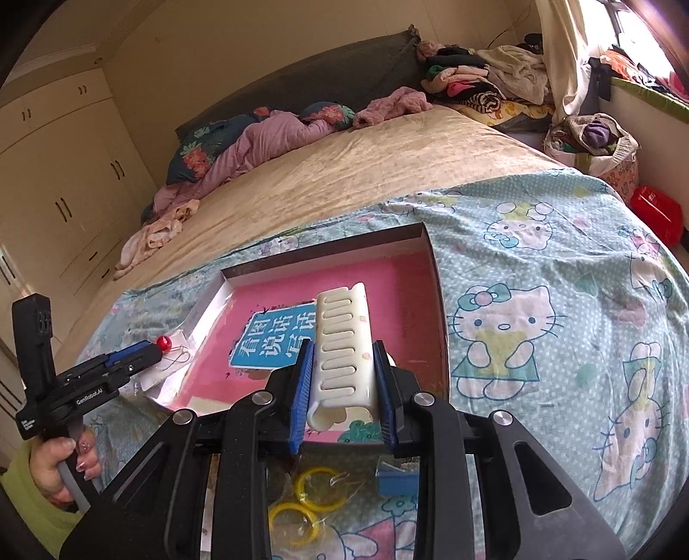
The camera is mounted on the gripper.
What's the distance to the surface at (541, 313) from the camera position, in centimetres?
17.8 centimetres

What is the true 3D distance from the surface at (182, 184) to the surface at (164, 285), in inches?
41.2 inches

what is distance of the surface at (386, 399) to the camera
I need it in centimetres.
8.0 centimetres

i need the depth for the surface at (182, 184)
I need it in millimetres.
1245 millimetres

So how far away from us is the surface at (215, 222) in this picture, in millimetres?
758 millimetres

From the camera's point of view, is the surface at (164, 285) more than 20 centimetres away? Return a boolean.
True

